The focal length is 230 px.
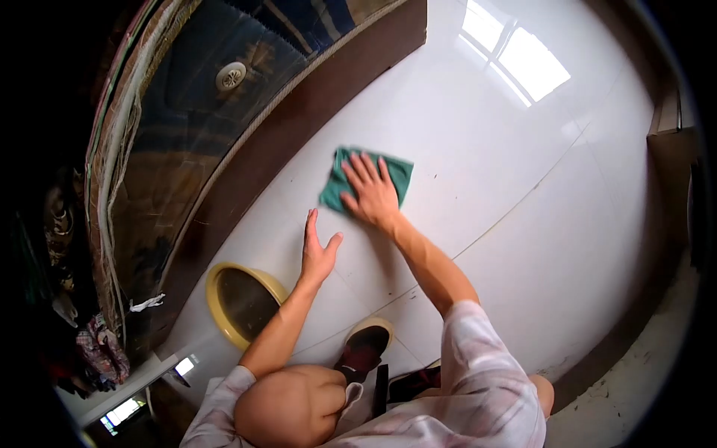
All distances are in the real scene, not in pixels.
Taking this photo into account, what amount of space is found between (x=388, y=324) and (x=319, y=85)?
1.962ft

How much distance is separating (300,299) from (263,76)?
0.354 meters

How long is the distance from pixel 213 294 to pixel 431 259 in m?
0.659

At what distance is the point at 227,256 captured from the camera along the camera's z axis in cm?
66.8

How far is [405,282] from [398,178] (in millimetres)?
255

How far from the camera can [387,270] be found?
21.79 inches

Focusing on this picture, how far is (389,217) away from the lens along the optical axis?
47.8cm

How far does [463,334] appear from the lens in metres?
0.270

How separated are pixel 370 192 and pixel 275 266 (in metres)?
0.339

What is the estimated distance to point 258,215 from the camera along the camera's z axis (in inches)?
24.33

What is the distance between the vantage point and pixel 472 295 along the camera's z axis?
343 mm

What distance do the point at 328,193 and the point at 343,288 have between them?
0.846 feet

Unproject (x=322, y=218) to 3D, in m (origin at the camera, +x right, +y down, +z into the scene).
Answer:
(-0.090, 0.007, 0.584)

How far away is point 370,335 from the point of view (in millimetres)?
562

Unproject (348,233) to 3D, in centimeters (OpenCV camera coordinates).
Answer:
(-2.4, 4.3, 57.2)

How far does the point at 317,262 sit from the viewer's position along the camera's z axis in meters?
0.410

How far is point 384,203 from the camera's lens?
49.6cm

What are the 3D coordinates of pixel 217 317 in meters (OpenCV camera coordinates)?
(-0.477, 0.344, 0.613)
